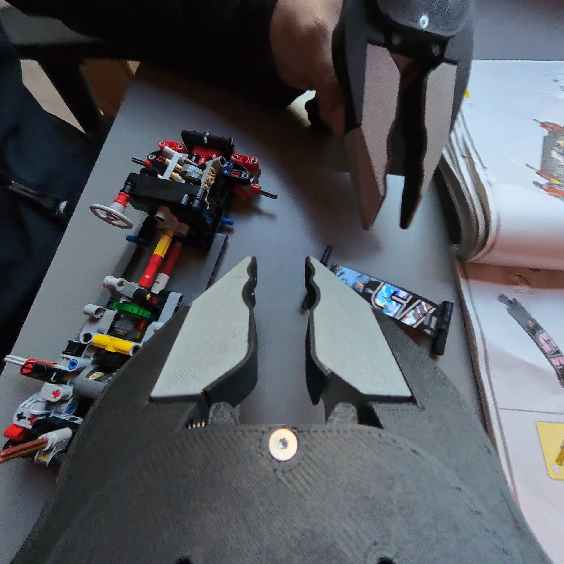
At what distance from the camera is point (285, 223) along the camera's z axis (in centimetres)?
20.4

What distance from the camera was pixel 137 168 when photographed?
0.732 ft

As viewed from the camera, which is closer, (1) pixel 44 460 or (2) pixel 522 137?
(1) pixel 44 460

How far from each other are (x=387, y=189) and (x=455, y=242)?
73mm

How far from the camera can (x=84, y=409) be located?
5.74 inches

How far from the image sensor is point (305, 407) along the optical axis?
0.155m

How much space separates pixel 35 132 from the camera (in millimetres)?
223

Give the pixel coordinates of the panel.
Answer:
(393, 302)

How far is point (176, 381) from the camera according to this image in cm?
6.6

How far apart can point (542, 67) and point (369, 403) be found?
0.446 m

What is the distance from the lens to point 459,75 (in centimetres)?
15.4

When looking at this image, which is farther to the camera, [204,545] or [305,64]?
[305,64]

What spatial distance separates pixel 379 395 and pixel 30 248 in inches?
11.57

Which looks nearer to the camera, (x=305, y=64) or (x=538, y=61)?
(x=305, y=64)

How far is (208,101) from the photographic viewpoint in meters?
0.256

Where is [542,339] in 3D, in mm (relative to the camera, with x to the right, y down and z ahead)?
(182, 40, 165)

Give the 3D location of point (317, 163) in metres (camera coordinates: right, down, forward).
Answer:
(0.034, -0.114, 0.227)

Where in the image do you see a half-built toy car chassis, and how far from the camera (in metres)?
(149, 241), 0.172 metres

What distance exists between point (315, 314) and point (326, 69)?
0.626ft
